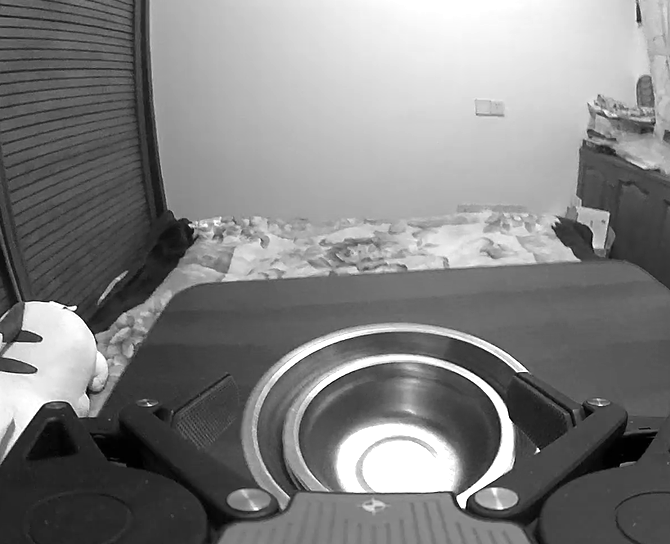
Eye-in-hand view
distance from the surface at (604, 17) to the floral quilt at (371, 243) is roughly 2.0 m
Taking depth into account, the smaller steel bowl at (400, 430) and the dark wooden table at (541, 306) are 0.3 m apart.
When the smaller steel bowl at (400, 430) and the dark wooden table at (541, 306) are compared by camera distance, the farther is the dark wooden table.
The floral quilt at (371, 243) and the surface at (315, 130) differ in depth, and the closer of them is the floral quilt at (371, 243).
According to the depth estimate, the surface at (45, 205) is 0.8 m from the camera.
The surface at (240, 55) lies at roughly 2.0 m from the camera.
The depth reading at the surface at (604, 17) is 1.7 m.
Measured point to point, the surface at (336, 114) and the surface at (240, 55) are 0.6 m apart.
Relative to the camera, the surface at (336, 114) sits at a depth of 2.1 m.
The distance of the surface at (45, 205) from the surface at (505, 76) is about 2.2 m.
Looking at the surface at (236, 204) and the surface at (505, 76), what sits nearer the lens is the surface at (505, 76).
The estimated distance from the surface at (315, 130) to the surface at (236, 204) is 0.6 m.
